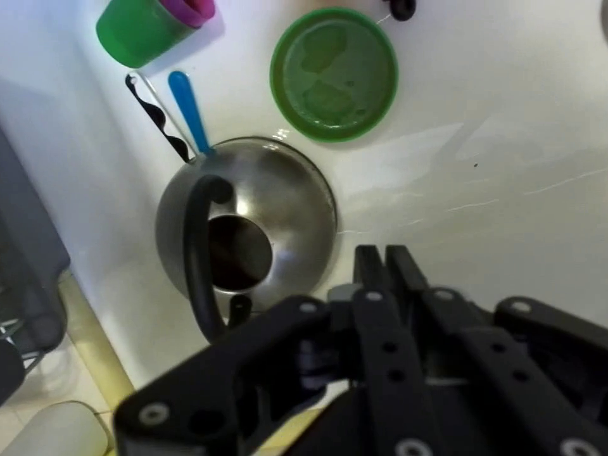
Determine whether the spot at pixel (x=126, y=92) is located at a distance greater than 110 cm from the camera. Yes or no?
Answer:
no
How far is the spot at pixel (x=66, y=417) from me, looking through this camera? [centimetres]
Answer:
The camera is 44.1 cm from the spot at pixel (x=66, y=417).
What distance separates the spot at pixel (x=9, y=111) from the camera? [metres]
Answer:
It's roughly 0.387 m from the lens.
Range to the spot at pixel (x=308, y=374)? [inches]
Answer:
Estimated at 4.8 in.
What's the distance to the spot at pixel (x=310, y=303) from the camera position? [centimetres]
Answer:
Maybe 12.2 cm.
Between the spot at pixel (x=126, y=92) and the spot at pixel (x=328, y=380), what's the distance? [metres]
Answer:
It comes to 0.471 m.
